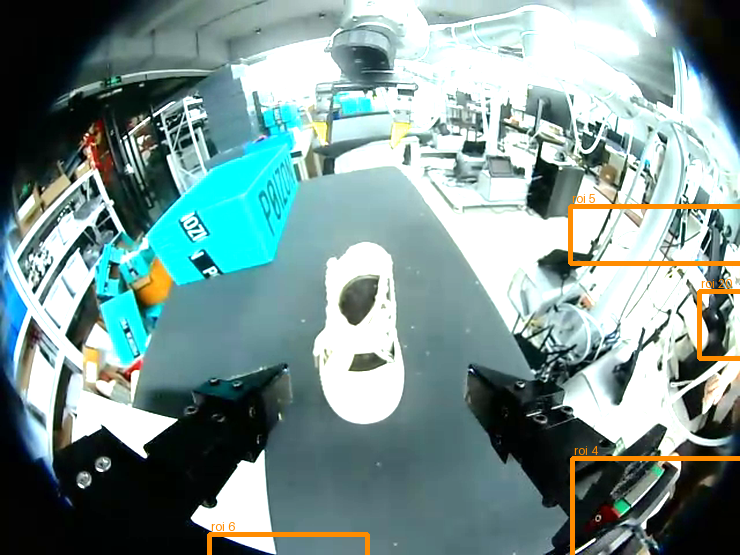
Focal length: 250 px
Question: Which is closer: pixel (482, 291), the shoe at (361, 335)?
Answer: the shoe at (361, 335)

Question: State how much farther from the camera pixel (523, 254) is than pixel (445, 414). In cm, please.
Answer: 125.8 centimetres

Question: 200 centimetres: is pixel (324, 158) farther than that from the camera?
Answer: no

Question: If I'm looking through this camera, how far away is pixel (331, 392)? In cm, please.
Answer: 23.9 centimetres

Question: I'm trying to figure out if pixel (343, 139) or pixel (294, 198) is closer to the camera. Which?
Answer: pixel (294, 198)

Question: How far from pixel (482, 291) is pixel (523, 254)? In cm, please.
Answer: 144.5 centimetres

